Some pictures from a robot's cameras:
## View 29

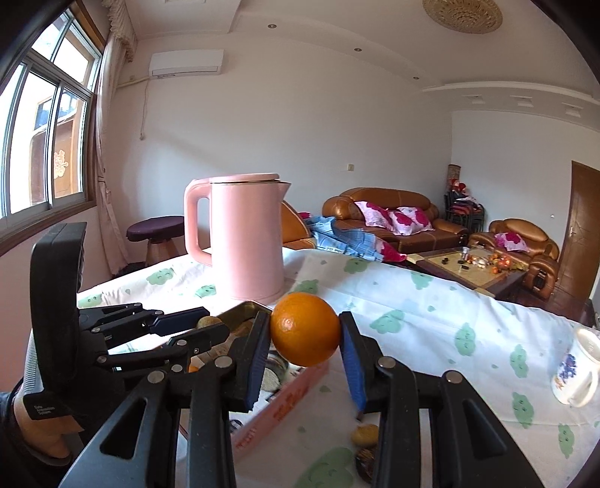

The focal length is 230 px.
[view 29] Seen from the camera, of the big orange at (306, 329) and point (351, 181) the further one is point (351, 181).
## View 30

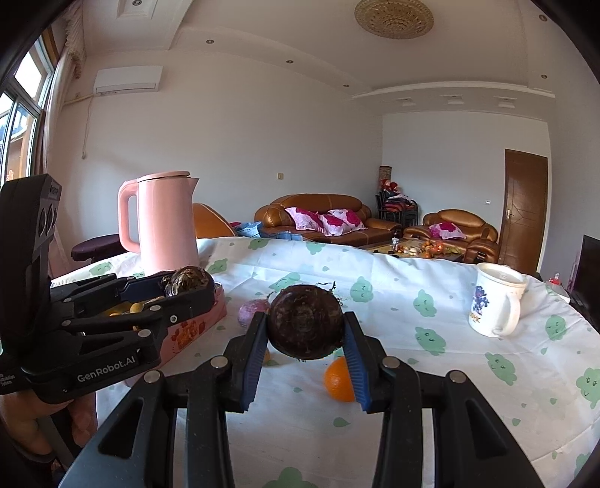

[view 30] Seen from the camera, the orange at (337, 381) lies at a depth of 18.5 cm.
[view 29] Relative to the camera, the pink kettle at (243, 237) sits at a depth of 36.9 cm.
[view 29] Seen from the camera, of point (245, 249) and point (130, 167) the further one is point (130, 167).
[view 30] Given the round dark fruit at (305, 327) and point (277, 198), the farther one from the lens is point (277, 198).
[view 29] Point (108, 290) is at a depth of 34.6 cm.
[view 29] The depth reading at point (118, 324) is 13.3 cm.
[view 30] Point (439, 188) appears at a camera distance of 357.8 cm.
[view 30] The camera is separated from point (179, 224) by 42.2 cm.
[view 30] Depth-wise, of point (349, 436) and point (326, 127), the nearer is point (349, 436).
